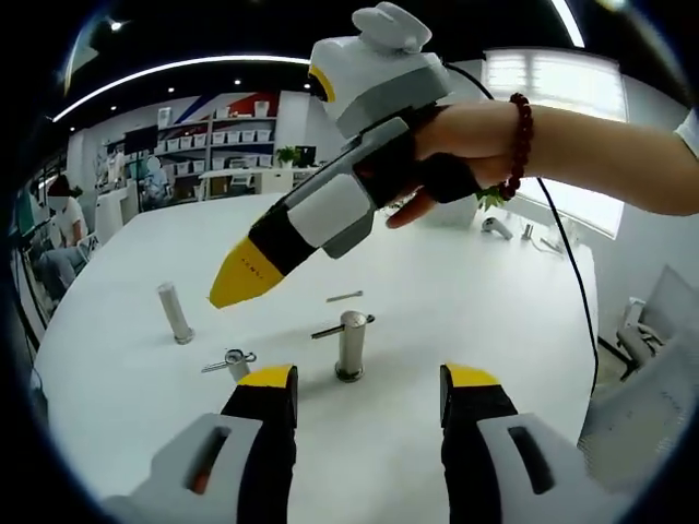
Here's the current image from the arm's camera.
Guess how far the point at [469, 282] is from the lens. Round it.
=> Along the camera's viewing axis, the point at [469, 282] is 39 cm out.
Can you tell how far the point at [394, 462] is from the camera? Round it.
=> From the lens, the point at [394, 462] is about 12 cm away.
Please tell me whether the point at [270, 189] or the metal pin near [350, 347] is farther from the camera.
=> When the point at [270, 189] and the metal pin near [350, 347] are compared by camera distance, the farther is the point at [270, 189].
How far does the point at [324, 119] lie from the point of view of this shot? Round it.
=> The point at [324, 119] appears at a camera distance of 474 cm.
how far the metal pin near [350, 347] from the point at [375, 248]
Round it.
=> The vector from the metal pin near [350, 347] to the point at [375, 248] has a length of 32 cm.
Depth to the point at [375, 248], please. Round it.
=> Looking through the camera, the point at [375, 248] is about 47 cm away.
